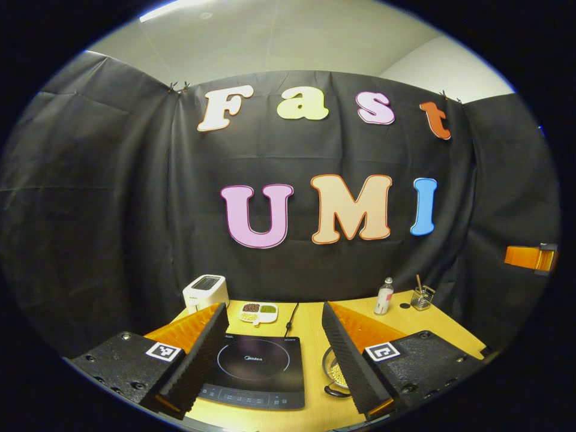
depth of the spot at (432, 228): 721 mm
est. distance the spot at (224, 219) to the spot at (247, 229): 120 mm
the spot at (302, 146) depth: 757 mm
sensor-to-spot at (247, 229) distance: 770 mm
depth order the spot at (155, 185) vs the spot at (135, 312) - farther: the spot at (155, 185)
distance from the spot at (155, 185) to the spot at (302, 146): 703 mm
